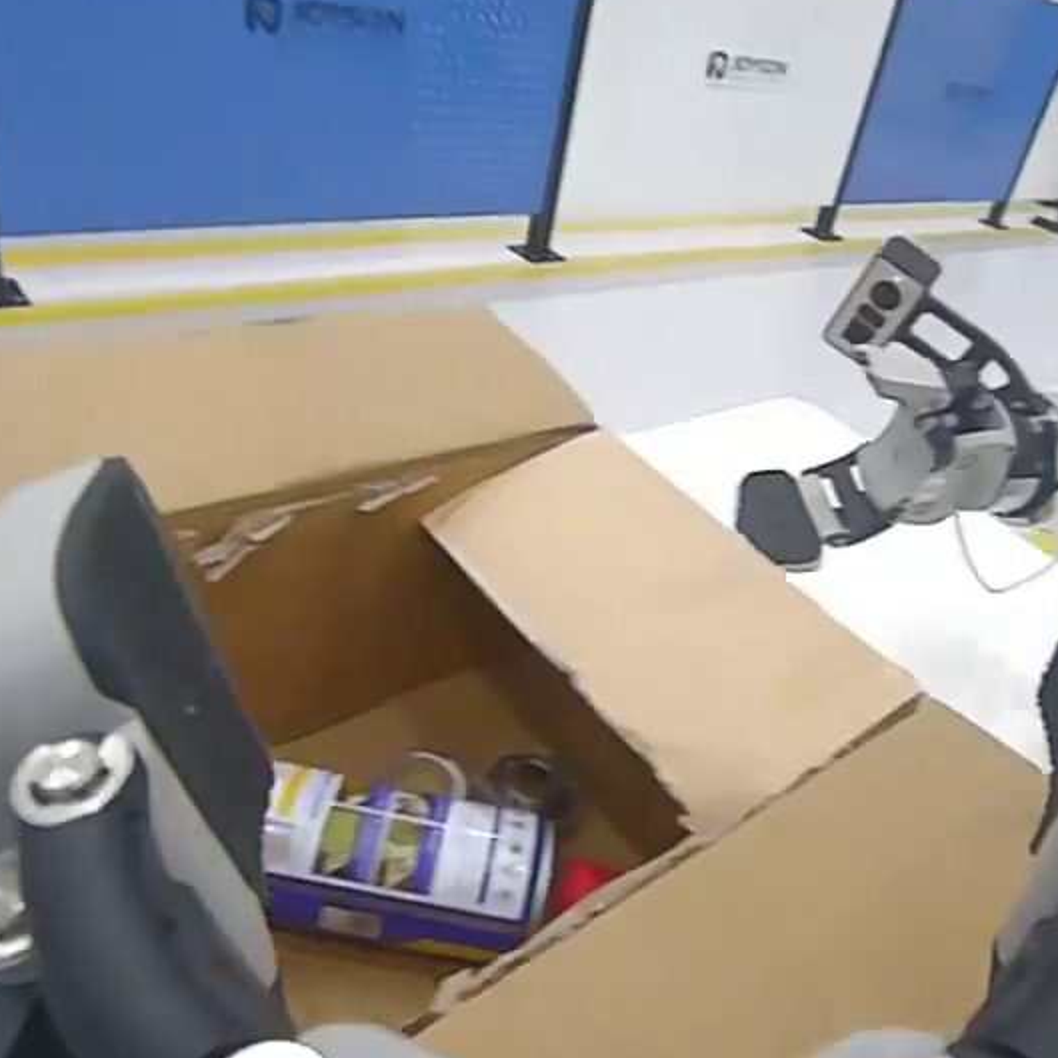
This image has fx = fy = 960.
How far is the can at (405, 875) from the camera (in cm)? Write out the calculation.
True size ~ 6.1 cm
Opposite edges: (395, 946), (418, 796)
Size in the image = sqrt((418 - 395)**2 + (946 - 796)**2) = 152 px
Depth = focal length * true size / size in the image = 960 * 6.1 / 152 = 38.5 cm
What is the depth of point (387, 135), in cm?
238.0
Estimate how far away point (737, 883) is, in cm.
29.7
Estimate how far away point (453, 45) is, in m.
2.351
